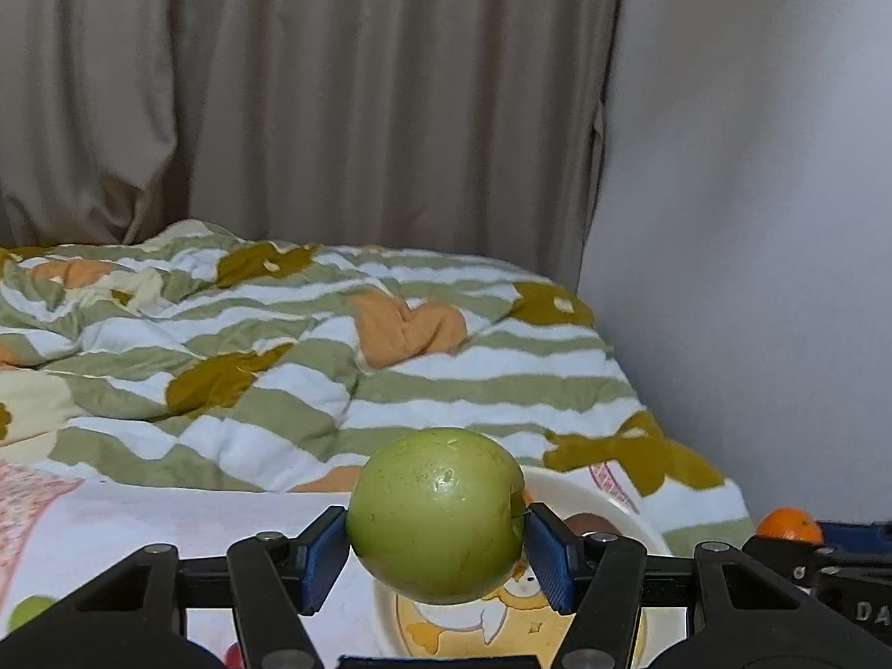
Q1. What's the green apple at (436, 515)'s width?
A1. 48 millimeters

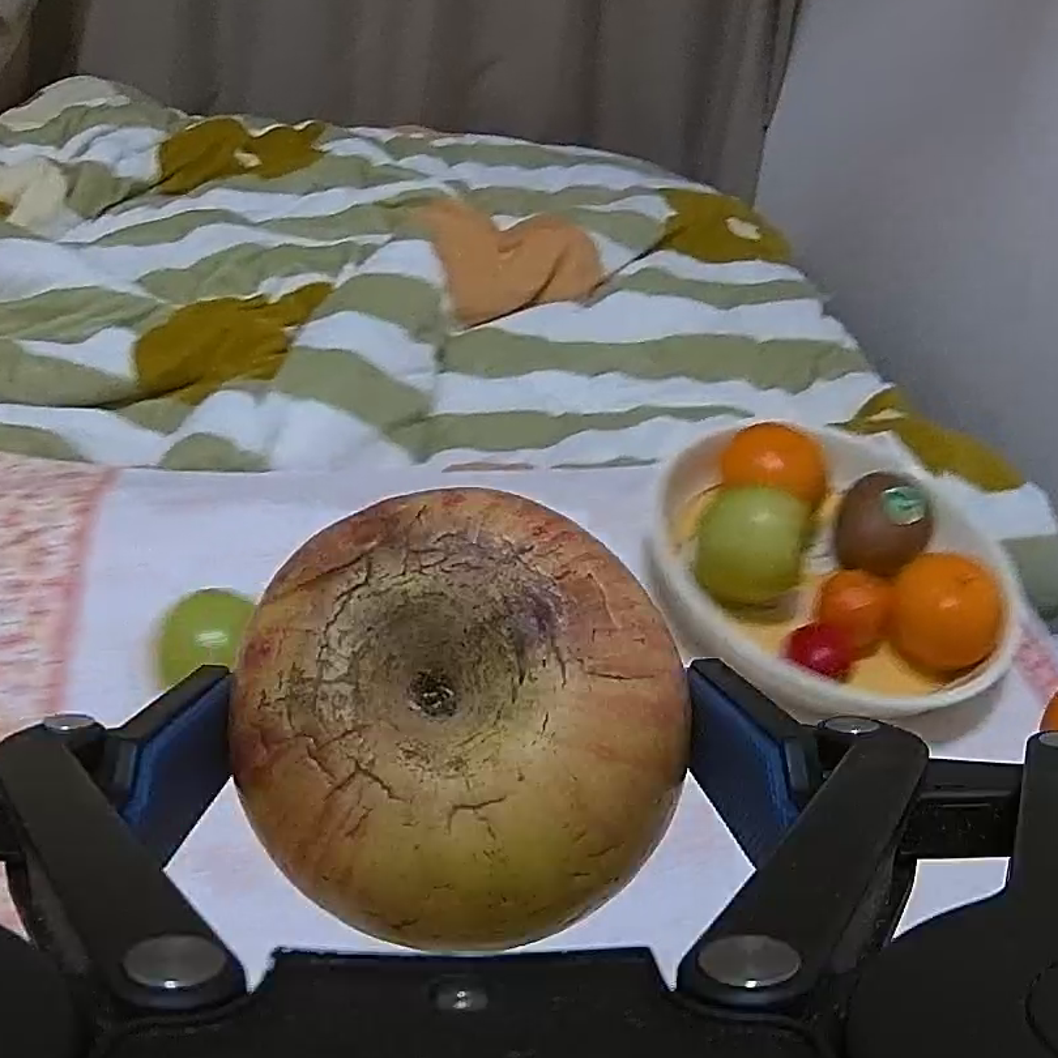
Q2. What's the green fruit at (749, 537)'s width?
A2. 49 millimeters

